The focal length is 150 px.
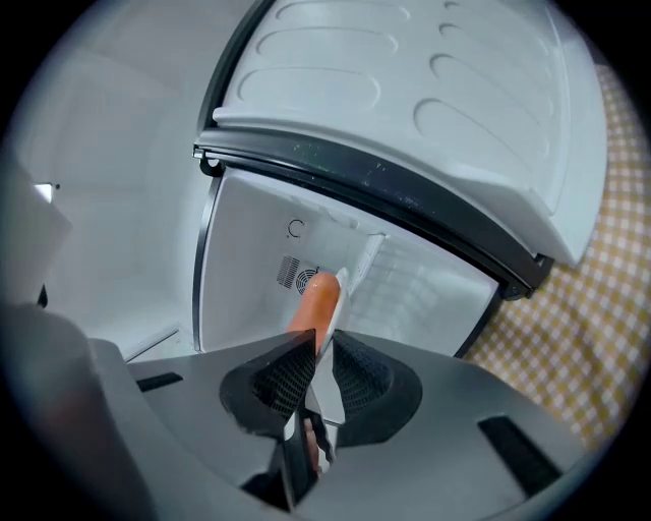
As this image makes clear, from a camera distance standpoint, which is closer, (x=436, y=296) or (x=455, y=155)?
(x=455, y=155)

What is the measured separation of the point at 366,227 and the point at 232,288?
0.294 m

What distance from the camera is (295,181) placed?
0.536 ft

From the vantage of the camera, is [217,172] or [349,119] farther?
[217,172]

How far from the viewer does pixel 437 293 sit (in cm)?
25.5

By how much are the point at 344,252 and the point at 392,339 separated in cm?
25.4

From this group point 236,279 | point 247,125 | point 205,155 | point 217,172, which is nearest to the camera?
point 247,125

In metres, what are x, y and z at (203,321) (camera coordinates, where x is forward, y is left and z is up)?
(0.244, 0.239, -0.127)

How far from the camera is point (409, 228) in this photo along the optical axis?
0.490 ft

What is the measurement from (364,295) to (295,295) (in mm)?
189

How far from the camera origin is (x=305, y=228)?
384 mm

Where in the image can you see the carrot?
(313,302)

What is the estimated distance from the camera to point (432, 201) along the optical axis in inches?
3.80

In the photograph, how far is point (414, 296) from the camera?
333 millimetres

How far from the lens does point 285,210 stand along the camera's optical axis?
14.34 inches

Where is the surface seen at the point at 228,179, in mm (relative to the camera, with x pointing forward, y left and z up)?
(188, 141, 112)

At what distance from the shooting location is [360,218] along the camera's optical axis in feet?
0.538

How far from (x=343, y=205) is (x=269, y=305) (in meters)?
0.399
